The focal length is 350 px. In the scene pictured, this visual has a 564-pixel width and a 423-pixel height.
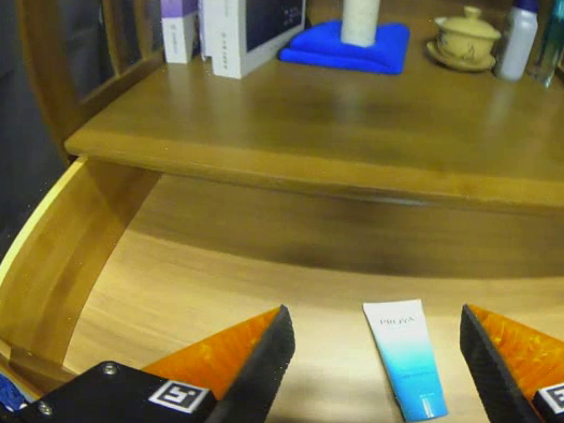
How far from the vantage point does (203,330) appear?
0.277 meters

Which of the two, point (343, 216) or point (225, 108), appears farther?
point (343, 216)

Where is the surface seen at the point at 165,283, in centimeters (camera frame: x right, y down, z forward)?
(-10.9, 7.7, 30.5)

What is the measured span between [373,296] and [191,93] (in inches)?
10.44

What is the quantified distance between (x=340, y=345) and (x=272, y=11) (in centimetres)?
37.3

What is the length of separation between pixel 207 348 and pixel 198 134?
188 millimetres

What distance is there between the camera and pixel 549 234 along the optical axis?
0.289 m

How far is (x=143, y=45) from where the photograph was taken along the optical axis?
328 millimetres

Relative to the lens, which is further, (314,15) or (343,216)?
(314,15)

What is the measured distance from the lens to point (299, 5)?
36.5cm

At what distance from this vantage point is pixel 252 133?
257mm

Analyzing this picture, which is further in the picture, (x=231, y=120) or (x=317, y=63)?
(x=317, y=63)

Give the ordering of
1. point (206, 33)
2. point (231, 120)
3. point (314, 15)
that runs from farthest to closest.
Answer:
point (314, 15)
point (206, 33)
point (231, 120)

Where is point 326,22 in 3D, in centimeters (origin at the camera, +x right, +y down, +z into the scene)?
(4.6, -29.4, 41.3)

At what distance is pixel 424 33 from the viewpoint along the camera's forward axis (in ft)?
1.325

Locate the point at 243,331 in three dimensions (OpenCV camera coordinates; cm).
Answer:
(-1.8, 5.6, 13.6)

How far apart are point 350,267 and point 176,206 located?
18.8cm

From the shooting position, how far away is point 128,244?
0.335m

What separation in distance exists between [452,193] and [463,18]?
274 millimetres

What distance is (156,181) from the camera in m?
0.379

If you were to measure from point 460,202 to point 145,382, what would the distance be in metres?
0.197

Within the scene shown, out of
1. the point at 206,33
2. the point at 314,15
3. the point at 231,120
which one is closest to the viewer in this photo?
the point at 231,120

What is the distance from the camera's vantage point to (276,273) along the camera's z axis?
30.5 cm
